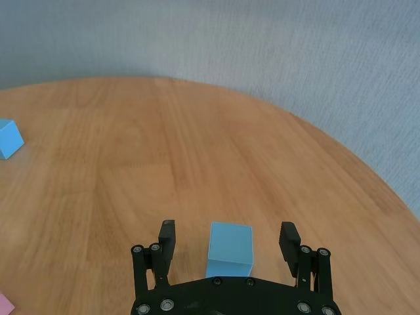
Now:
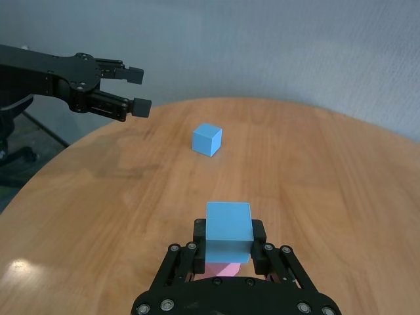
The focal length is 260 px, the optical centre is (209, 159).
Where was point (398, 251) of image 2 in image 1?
[223, 210]
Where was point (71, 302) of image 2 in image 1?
out of view
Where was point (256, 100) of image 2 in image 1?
[86, 80]
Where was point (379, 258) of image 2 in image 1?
[203, 225]
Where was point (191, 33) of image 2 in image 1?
out of view
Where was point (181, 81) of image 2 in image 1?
[1, 73]
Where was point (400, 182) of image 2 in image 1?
[232, 137]
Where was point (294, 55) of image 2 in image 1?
[117, 22]
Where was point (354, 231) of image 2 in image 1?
[179, 203]
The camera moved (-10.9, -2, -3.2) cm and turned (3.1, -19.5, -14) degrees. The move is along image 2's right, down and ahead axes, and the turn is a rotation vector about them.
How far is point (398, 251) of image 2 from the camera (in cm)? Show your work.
Same point in image 1: (223, 210)
Lens distortion: small
With the camera's turn undone = (223, 210) rotated by (-3.1, 19.5, 14) degrees = (301, 243)
Parallax in x = 301 − 398 = -97 px
Pixels from centre = 301 − 209 = 92 px
Depth = (focal length × move right − pixels from centre × move ahead) ÷ parallax = (260 × (-10.9) − 92 × (-3.2)) ÷ (-97) = (-2834 − (-294.4)) ÷ (-97) = -2539.6 ÷ (-97) = 26.2 cm
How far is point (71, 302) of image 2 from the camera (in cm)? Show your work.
Same point in image 1: out of view, so can't triangulate
Estimated depth ≈ 19.7 cm
